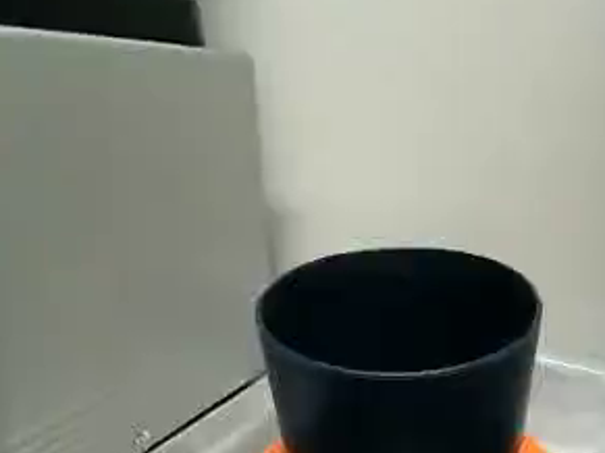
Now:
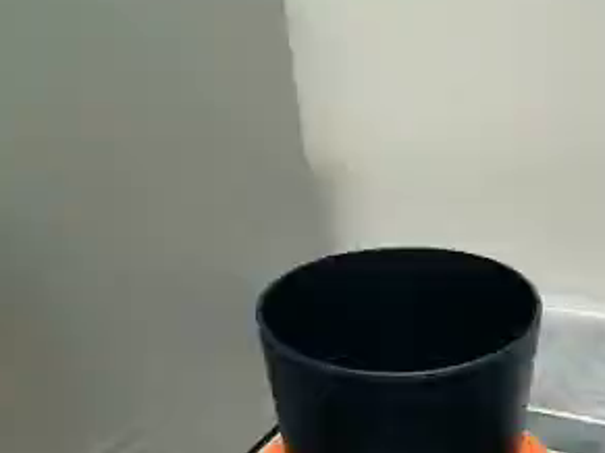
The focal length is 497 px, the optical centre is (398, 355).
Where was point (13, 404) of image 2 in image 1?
[63, 356]
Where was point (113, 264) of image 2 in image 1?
[127, 279]
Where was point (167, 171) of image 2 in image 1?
[166, 224]
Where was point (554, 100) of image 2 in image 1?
[435, 192]
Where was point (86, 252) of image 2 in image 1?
[113, 271]
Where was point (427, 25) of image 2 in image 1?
[356, 130]
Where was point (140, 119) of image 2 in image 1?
[153, 194]
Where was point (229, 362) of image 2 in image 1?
[195, 347]
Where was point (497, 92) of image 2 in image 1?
[400, 181]
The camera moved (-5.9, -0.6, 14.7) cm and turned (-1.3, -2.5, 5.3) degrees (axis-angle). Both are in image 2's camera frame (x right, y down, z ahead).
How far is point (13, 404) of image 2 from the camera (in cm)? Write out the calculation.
In image 1: (63, 356)
Lens distortion: small
Corrected for the turn = (63, 356) rotated by (1.3, 2.5, -5.3) degrees = (95, 374)
Shift in x = 95 − 13 = 82 px
Pixels from centre = 95 − 398 = -303 px
Depth = (focal length × move right − pixels from centre × move ahead) ÷ shift = (497 × (-5.9) − (-303) × 14.7) ÷ 82 = (-2932.3 − (-4454.1)) ÷ 82 = 1521.8 ÷ 82 = 18.6 cm
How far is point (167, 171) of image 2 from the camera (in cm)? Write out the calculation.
In image 1: (166, 224)
Lens distortion: small
Corrected for the turn = (166, 224) rotated by (1.3, 2.5, -5.3) degrees = (179, 235)
Shift in y = 235 − 171 = 64 px
Pixels from centre = 235 − 355 = -120 px
Depth = (focal length × move down − pixels from centre × move ahead) ÷ shift = (497 × (-0.6) − (-120) × 14.7) ÷ 64 = (-298.2 − (-1764)) ÷ 64 = 1465.8 ÷ 64 = 22.9 cm
